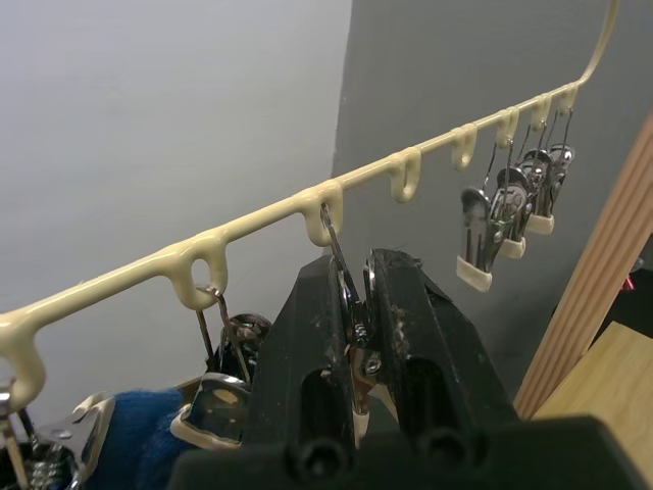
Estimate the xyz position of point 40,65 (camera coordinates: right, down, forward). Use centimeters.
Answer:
(-44.9, -27.5, 61.3)

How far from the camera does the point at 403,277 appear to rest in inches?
3.37

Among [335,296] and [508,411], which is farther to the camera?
[335,296]

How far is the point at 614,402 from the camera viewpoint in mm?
406

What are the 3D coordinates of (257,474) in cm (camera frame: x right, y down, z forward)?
(-0.9, 3.0, 5.2)

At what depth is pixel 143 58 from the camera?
69.7 cm

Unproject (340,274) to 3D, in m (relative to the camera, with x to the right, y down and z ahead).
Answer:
(0.003, 0.008, 0.098)

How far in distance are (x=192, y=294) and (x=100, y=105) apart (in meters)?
0.740

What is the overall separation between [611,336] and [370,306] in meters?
0.518

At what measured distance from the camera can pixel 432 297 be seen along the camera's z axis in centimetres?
7.9

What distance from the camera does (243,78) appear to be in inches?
32.42

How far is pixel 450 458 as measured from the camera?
0.052 meters

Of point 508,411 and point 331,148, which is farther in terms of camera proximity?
point 331,148

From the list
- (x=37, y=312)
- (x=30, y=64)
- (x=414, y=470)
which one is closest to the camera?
(x=414, y=470)

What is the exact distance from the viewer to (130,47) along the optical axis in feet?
2.220

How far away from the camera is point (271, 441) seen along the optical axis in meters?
0.060

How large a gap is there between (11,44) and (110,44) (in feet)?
0.441

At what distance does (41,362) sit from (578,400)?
46.7 centimetres

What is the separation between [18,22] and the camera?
1.896 ft

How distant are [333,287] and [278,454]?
0.038 meters

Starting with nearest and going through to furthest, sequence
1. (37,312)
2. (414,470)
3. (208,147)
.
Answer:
1. (414,470)
2. (37,312)
3. (208,147)

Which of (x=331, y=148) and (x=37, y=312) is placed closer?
(x=37, y=312)

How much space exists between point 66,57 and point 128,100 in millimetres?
108
